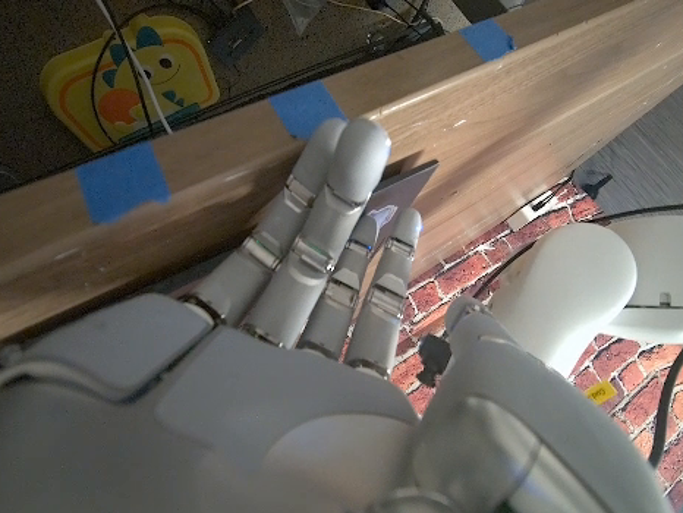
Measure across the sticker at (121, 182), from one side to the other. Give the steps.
Actual span ≈ 1.8 cm
Opposite edges: (111, 155), (131, 208)
Span in the image = √((131 - 111)² + (208 - 155)²) = 57 px
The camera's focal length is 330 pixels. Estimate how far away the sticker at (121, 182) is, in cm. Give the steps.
Depth = focal length · actual span / span in the image = 330 · 1.8 / 57 = 10.4 cm
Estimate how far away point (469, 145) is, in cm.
19.7
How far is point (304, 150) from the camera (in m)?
0.115
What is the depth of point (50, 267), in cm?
9.3
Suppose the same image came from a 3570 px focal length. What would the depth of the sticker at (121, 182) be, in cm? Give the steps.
Depth = focal length · actual span / span in the image = 3570 · 1.8 / 57 = 112.7 cm
